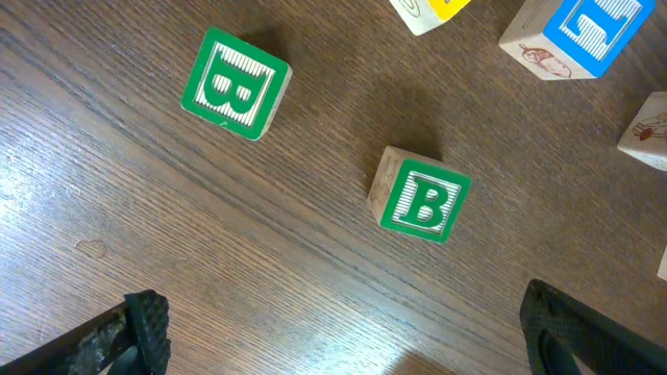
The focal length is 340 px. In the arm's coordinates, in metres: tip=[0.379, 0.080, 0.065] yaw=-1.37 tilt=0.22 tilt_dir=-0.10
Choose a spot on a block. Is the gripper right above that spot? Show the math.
Block: pixel (240, 77)
Spot straight below the gripper: (322, 219)
Offset right in the image: about -0.030 m
Offset up in the image: about 0.064 m
Image right, in the arm's axes = (cos(yaw), sin(yaw)) = (cos(-1.37), sin(-1.37)) = (0.199, -0.980)
Image up, in the arm's axes = (-sin(yaw), cos(yaw)) = (0.980, 0.199)
Move = offset right * image right + offset up * image up = -0.030 * (0.199, -0.980) + 0.064 * (0.980, 0.199) = (0.057, 0.042) m
New position = tip + move = (0.379, 0.080) + (0.057, 0.042) = (0.436, 0.122) m
Length of the move = sqrt(0.057^2 + 0.042^2) = 0.071 m
Lined up (within 0.02 m)? 0.071 >= 0.02, so no
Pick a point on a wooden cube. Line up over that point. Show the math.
Wooden cube: pixel (424, 15)
Spot straight below the gripper: (322, 219)
Offset right in the image: about 0.038 m
Offset up in the image: about 0.088 m
Image right, in the arm's axes = (cos(yaw), sin(yaw)) = (cos(-1.37), sin(-1.37)) = (0.199, -0.980)
Image up, in the arm's axes = (-sin(yaw), cos(yaw)) = (0.980, 0.199)
Move = offset right * image right + offset up * image up = 0.038 * (0.199, -0.980) + 0.088 * (0.980, 0.199) = (0.094, -0.020) m
New position = tip + move = (0.379, 0.080) + (0.094, -0.020) = (0.473, 0.060) m
Length of the move = sqrt(0.094^2 + (-0.020)^2) = 0.096 m
Lined up to begin with (within 0.02 m)? 0.096 >= 0.02, so no
